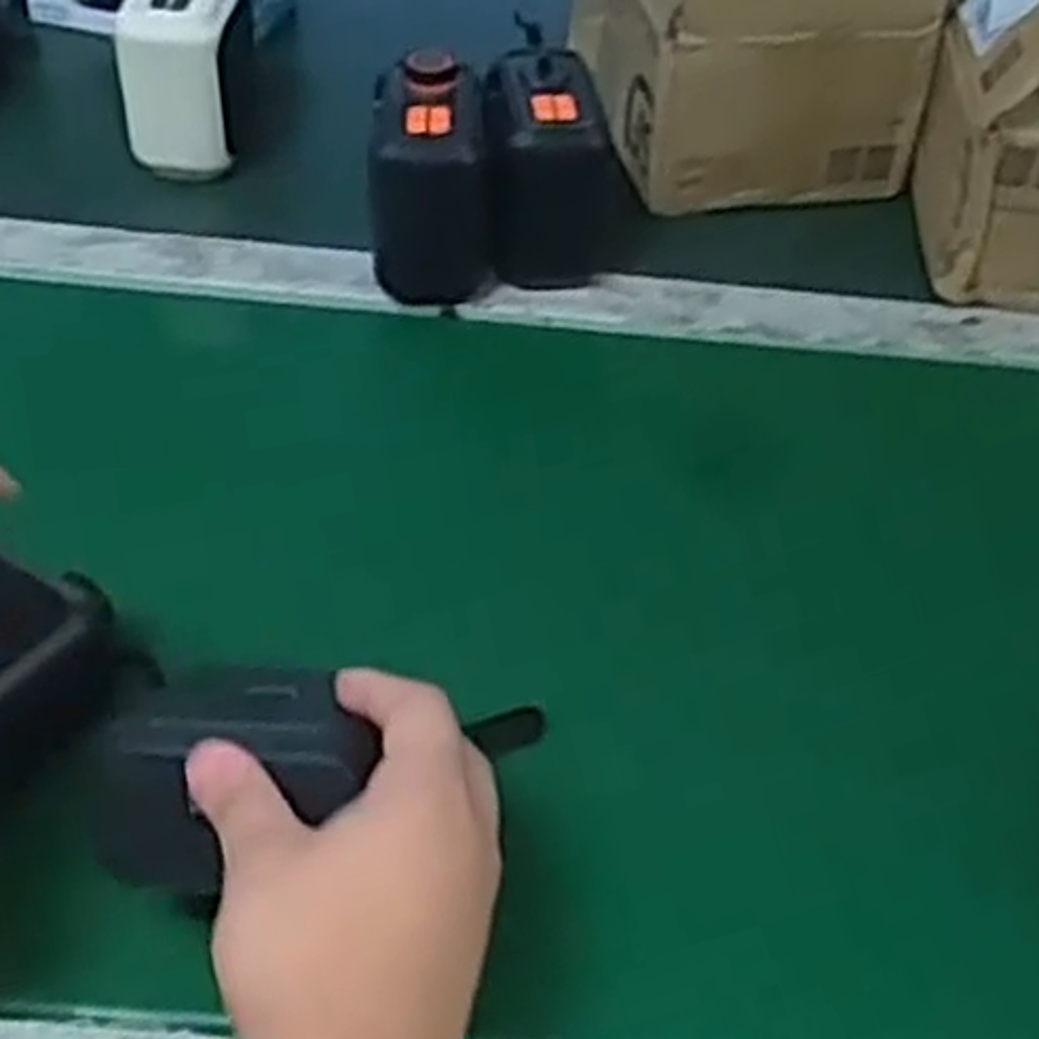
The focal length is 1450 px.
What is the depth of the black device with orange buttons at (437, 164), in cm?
72.3
